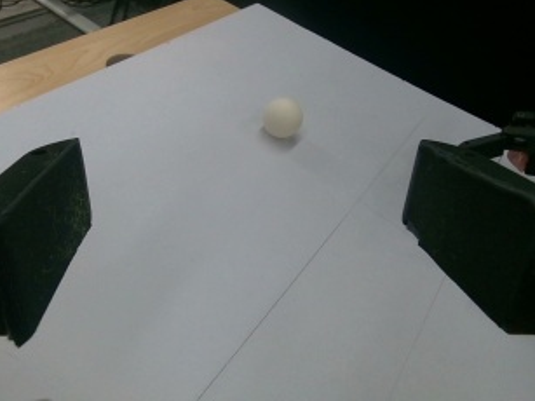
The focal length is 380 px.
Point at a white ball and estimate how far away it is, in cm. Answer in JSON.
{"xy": [283, 112], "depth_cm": 36.3}
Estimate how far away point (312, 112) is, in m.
0.430
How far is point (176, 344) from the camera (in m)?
0.241
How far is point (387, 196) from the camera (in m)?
0.362
